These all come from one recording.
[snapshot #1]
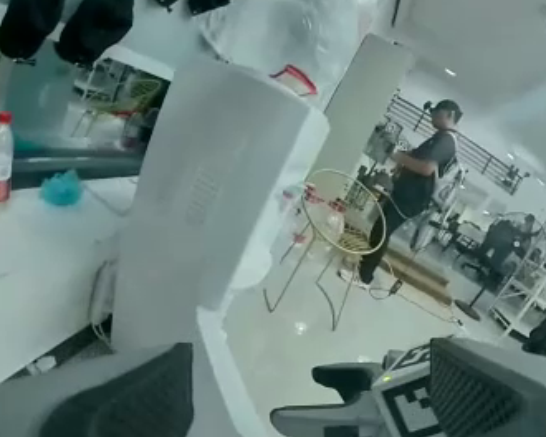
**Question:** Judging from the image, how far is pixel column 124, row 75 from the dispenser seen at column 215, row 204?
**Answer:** 0.77 m.

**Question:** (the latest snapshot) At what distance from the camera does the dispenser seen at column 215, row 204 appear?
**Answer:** 0.46 m.

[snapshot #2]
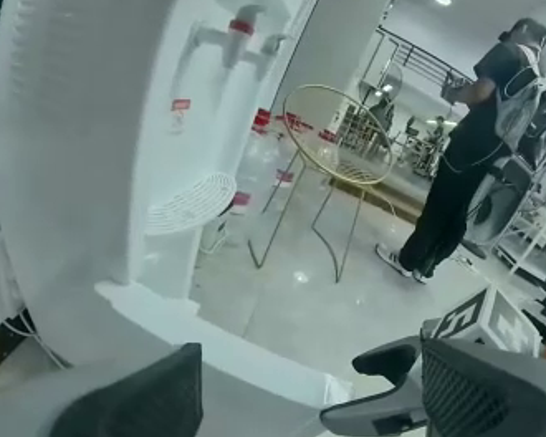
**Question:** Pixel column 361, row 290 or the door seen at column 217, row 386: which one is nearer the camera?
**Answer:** The door seen at column 217, row 386.

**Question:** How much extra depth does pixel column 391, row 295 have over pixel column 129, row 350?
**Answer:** 0.94 m.

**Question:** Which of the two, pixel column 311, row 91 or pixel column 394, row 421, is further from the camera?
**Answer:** Pixel column 311, row 91.

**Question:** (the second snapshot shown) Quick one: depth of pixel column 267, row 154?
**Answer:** 0.90 m.

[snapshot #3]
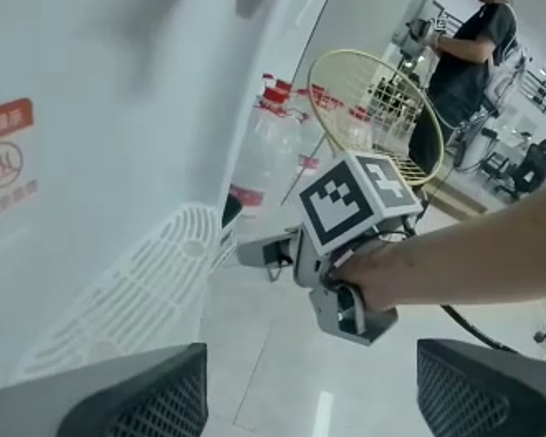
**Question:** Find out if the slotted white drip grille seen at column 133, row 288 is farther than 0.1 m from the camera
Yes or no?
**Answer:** Yes.

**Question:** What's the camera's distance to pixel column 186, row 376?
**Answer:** 0.07 m.

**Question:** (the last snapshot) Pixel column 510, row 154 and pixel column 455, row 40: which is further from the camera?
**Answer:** Pixel column 510, row 154.

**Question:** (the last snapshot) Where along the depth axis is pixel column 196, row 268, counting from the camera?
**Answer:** 0.20 m.

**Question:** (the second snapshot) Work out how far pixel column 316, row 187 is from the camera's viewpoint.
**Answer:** 1.70 m.

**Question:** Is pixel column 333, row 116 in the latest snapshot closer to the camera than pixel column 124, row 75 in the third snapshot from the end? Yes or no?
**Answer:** No.

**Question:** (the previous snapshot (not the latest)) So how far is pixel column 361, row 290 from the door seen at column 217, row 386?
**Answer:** 0.98 m.

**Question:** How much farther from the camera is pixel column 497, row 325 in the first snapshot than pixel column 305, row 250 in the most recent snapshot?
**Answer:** 2.33 m.

